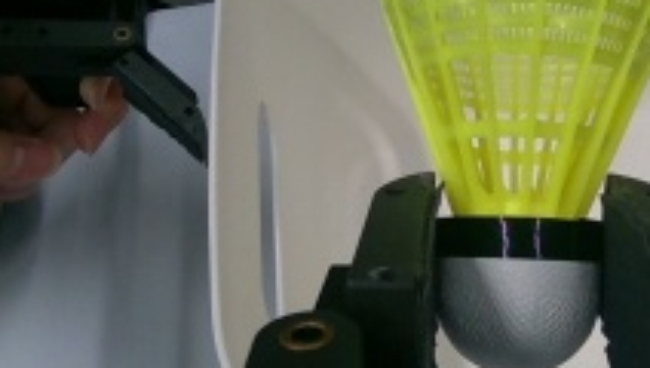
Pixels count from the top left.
What's the depth of the yellow shuttlecock located at (538, 7) in this frame?
0.084 m

What's the depth of the spot at pixel (16, 139) in this frame?
0.272 m

What's the depth of the spot at pixel (84, 351) in this frame?
0.331 m

What's the depth of the spot at pixel (173, 320) in this frame?
0.329 m

